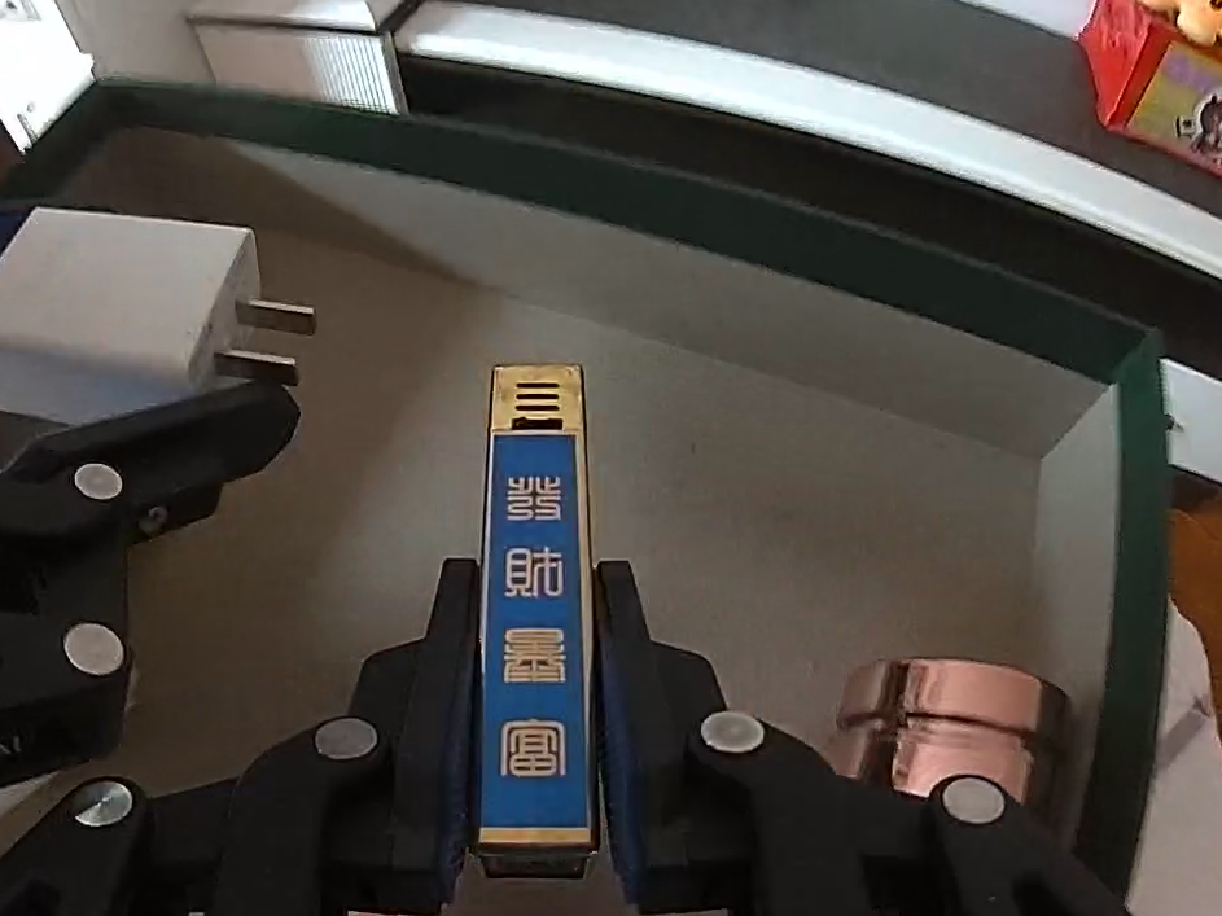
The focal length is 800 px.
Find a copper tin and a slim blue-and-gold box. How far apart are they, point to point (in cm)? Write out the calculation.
Copper tin: pixel (949, 726), depth ≈ 10.7 cm
Slim blue-and-gold box: pixel (537, 616), depth ≈ 9.8 cm
Gap across the image ≈ 7.1 cm
Depth gap = 10.7 - 9.8 = 0.9 cm
Total distance = √(gap across the image² + depth gap²) = √(7.1² + 0.9²) = 7.2 cm
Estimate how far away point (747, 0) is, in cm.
82.4
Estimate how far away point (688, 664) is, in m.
0.09
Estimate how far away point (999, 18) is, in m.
0.81
